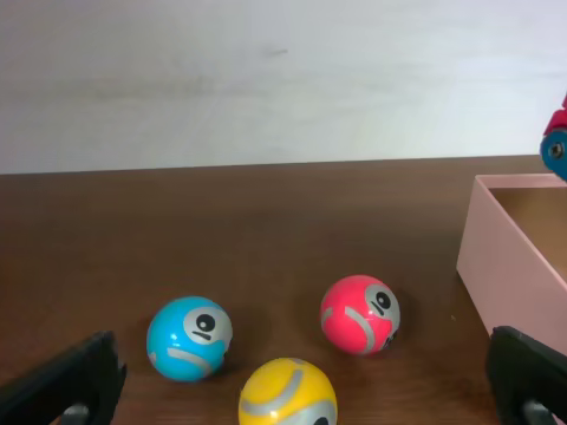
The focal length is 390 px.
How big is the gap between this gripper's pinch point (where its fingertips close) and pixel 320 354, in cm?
22.1

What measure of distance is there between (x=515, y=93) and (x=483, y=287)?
38.9 centimetres

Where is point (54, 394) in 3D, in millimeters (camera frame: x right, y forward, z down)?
(-42, 73, 34)

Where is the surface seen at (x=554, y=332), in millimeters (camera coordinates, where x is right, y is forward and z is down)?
(153, 205, 68)

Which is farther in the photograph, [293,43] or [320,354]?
[293,43]

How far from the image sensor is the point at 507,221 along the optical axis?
258 mm

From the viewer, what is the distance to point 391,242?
421 mm

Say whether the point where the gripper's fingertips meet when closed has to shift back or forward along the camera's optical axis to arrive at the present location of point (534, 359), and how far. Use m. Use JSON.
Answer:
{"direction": "back", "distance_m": 0.022}

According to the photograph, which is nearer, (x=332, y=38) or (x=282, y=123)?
(x=332, y=38)

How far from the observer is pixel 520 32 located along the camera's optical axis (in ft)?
1.673

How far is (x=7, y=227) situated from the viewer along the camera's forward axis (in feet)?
1.667

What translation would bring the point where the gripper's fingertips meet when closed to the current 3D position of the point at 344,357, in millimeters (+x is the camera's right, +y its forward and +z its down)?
(42, 201, 79)

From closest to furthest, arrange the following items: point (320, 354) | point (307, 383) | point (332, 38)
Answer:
point (307, 383) → point (320, 354) → point (332, 38)

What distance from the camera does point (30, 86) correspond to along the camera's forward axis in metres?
0.585

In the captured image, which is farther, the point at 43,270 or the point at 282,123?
the point at 282,123

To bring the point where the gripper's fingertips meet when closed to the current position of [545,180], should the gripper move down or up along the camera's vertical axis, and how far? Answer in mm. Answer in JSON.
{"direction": "up", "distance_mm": 62}

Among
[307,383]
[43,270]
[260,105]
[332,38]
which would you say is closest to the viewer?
[307,383]

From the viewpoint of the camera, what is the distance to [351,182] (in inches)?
21.81

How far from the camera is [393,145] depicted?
60.2cm

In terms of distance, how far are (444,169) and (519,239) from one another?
0.353 meters

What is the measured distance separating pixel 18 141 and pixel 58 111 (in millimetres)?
92

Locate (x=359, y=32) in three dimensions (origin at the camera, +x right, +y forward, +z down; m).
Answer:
(0.106, 0.523, -0.249)

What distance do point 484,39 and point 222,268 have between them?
472 mm

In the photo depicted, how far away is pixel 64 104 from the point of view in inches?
23.44

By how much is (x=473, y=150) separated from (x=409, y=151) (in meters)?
0.104

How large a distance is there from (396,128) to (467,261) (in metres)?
0.302

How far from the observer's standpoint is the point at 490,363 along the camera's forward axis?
0.299 feet
